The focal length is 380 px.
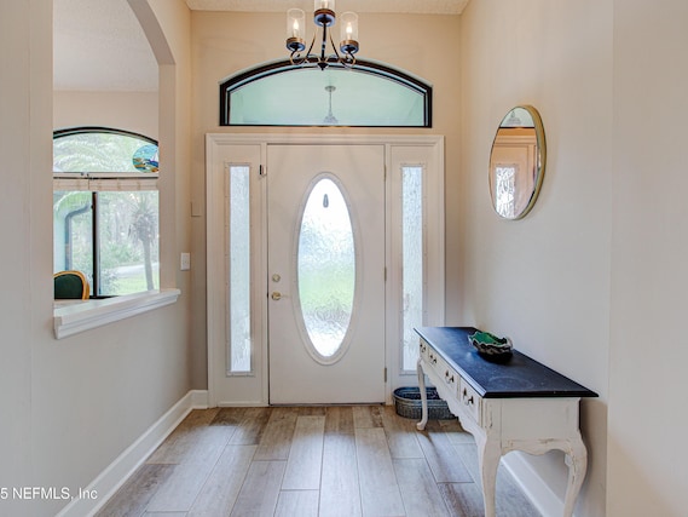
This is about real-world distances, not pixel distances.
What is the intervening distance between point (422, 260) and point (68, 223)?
389 cm

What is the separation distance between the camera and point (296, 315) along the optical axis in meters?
3.01

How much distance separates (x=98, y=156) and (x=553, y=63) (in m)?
4.53

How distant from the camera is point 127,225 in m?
4.24

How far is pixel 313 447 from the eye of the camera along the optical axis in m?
2.37

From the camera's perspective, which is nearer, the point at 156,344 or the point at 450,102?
the point at 156,344

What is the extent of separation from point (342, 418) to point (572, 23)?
2657mm

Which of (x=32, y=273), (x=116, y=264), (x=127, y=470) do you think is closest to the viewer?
(x=32, y=273)

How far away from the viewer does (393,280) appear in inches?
119

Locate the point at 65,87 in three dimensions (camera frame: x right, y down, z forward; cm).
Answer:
(-302, -186, 417)

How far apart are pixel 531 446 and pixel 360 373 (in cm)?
166

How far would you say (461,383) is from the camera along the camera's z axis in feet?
5.66

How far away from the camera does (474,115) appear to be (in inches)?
107

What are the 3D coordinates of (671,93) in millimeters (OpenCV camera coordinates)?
(944, -473, 1070)

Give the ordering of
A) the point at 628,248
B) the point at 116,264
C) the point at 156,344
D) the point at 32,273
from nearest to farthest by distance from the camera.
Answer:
1. the point at 628,248
2. the point at 32,273
3. the point at 156,344
4. the point at 116,264

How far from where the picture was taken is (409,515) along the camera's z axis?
1.74 m

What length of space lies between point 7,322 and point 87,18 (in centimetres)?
277

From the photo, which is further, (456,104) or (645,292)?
(456,104)

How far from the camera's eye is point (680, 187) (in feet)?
3.44

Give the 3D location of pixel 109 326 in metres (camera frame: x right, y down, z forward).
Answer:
(-1.19, 0.34, 1.93)

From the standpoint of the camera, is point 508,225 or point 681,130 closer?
point 681,130

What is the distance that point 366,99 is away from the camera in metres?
3.09

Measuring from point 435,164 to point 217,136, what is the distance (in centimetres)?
173
